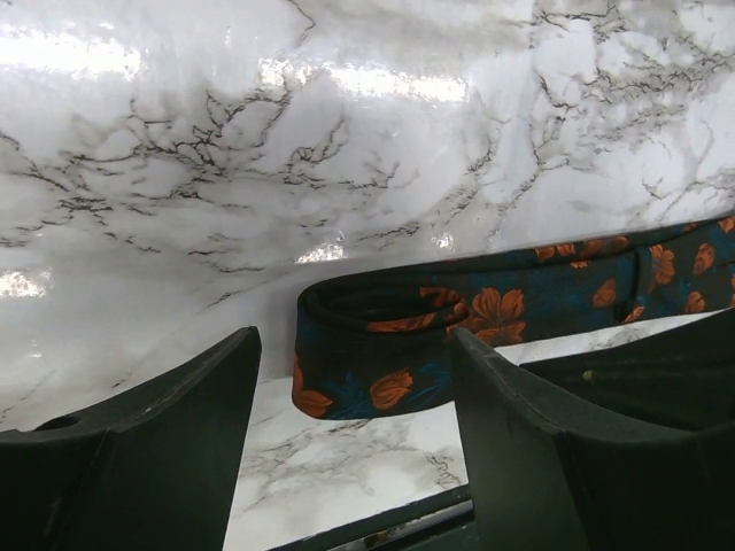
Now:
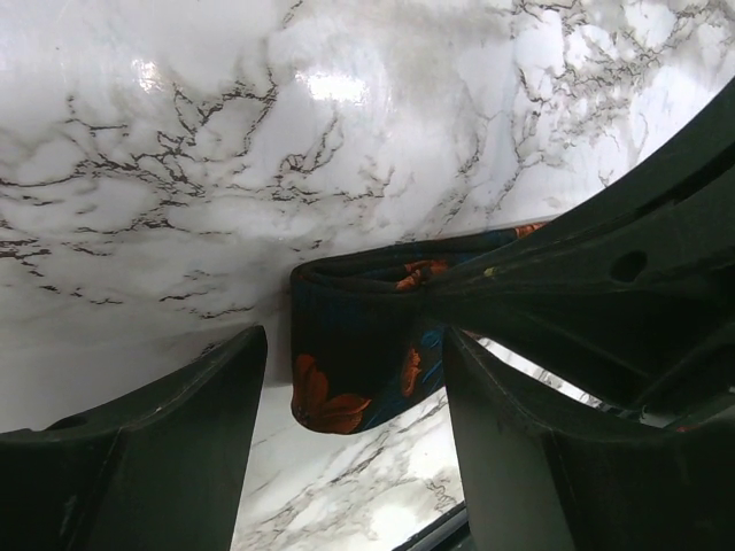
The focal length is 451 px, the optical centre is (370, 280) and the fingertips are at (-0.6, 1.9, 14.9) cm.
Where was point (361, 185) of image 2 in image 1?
[365, 176]
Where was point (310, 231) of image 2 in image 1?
[316, 211]
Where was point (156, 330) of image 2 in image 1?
[185, 276]
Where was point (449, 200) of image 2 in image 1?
[457, 195]
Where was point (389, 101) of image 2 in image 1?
[396, 105]
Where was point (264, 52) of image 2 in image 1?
[281, 65]
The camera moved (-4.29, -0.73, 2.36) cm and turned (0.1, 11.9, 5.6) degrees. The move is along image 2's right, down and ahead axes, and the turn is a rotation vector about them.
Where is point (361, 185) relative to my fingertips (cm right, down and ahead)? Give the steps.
In image 1: (365, 176)
Lens distortion: small
Without the rotation = (365, 176) rotated by (-0.1, -11.9, -5.6) degrees = (259, 180)
Parallax in x = 259 - 361 = -102 px
Pixels from centre = 259 - 370 = -111 px
Depth = (focal length × move right - pixels from centre × move ahead) / parallax = (451 × (-4.29) - (-111) × 2.36) / (-102) = (-1934.79 - (-261.96)) / (-102) = -1672.83 / (-102) = 16.4 cm
Right of the camera = (x - centre x) × depth / focal length = (361 - 370) × 16.4 / 451 = -0.3 cm
Down from the camera = (y - centre y) × depth / focal length = (185 - 280) × 16.4 / 451 = -3.5 cm
From the fingertips = (right, down, depth) - fingertips = (-0.3, -3.5, 16.4) - (-0.6, 1.9, 14.9) = (0.3, -5.4, 1.5) cm
Would the fingertips close on that exact spot? no
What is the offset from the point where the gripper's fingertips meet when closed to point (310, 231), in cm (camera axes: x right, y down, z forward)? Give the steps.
In image 1: (316, 211)
Lens distortion: small
Without the rotation = (316, 211) rotated by (-0.1, -11.9, -5.6) degrees = (210, 219)
Parallax in x = 210 - 310 = -100 px
Pixels from centre = 210 - 370 = -160 px
Depth = (focal length × move right - pixels from centre × move ahead) / parallax = (451 × (-4.29) - (-160) × 2.36) / (-100) = (-1934.79 - (-377.6)) / (-100) = -1557.19 / (-100) = 15.6 cm
Right of the camera = (x - centre x) × depth / focal length = (310 - 370) × 15.6 / 451 = -2.1 cm
Down from the camera = (y - centre y) × depth / focal length = (231 - 280) × 15.6 / 451 = -1.7 cm
From the fingertips = (right, down, depth) - fingertips = (-2.1, -1.7, 15.6) - (-0.6, 1.9, 14.9) = (-1.5, -3.6, 0.7) cm
Would the fingertips close on that exact spot? no
